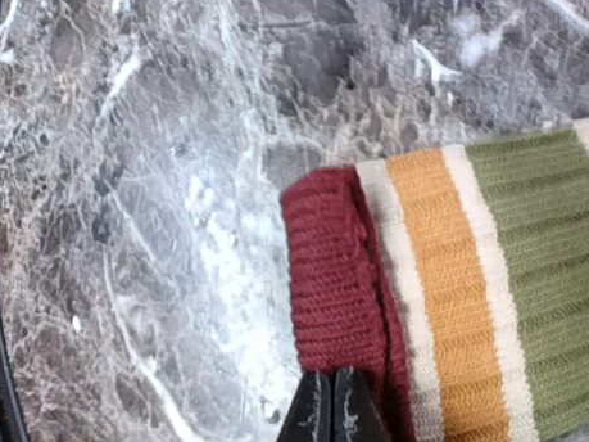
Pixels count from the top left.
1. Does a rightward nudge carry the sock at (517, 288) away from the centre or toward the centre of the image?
away from the centre
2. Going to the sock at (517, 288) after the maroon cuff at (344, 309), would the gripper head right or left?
right
